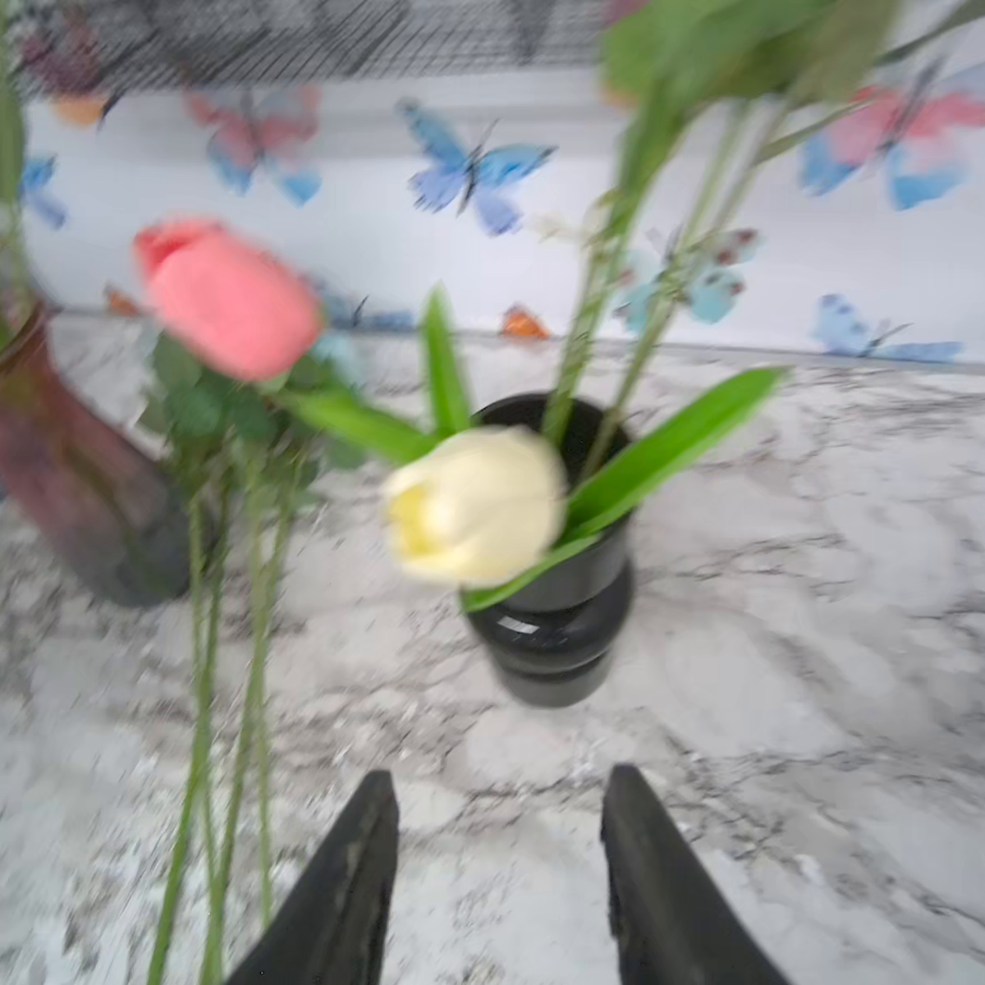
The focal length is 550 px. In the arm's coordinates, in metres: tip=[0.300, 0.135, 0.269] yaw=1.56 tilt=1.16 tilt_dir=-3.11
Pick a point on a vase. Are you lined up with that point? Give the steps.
Vase: pixel (84, 483)
Going straight down, the gripper lands at: (537, 927)
Error right in the image: about -0.276 m
Error up in the image: about 0.206 m
Image right, in the arm's axes = (cos(yaw), sin(yaw)) = (cos(1.56), sin(1.56)) = (0.011, 1.000)
Image up, in the arm's axes = (-sin(yaw), cos(yaw)) = (-1.000, 0.011)
Move = error right * image right + error up * image up = -0.276 * (0.011, 1.000) + 0.206 * (-1.000, 0.011) = (-0.209, -0.274) m
Target = tip + move = (0.300, 0.135) + (-0.209, -0.274) = (0.091, -0.139) m
Distance to move = sqrt((-0.209)^2 + (-0.274)^2) = 0.345 m
Lined up (within 0.02 m)? 0.345 >= 0.02, so no
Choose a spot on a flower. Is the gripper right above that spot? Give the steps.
Flower: pixel (237, 305)
Going straight down, the gripper lands at: (537, 927)
Error right in the image: about -0.062 m
Error up in the image: about 0.101 m
Image right, in the arm's axes = (cos(yaw), sin(yaw)) = (cos(1.56), sin(1.56)) = (0.011, 1.000)
Image up, in the arm's axes = (-sin(yaw), cos(yaw)) = (-1.000, 0.011)
Move = error right * image right + error up * image up = -0.062 * (0.011, 1.000) + 0.101 * (-1.000, 0.011) = (-0.102, -0.061) m
Target = tip + move = (0.300, 0.135) + (-0.102, -0.061) = (0.198, 0.074) m
Distance to move = sqrt((-0.102)^2 + (-0.061)^2) = 0.119 m
Lined up (within 0.02 m)? 0.119 >= 0.02, so no
